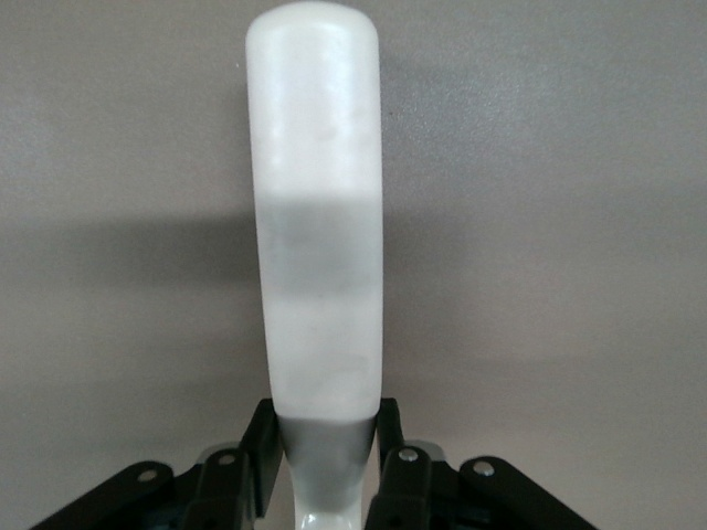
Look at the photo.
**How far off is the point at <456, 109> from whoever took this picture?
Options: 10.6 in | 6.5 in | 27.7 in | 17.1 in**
6.5 in

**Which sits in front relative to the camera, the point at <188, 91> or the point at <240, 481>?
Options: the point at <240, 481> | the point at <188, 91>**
the point at <240, 481>

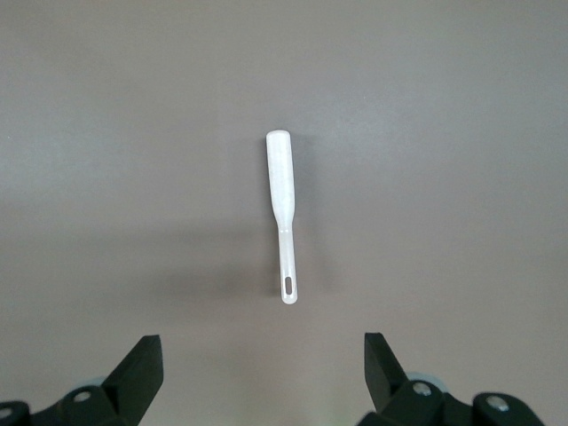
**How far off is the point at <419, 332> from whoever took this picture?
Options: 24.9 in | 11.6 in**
24.9 in

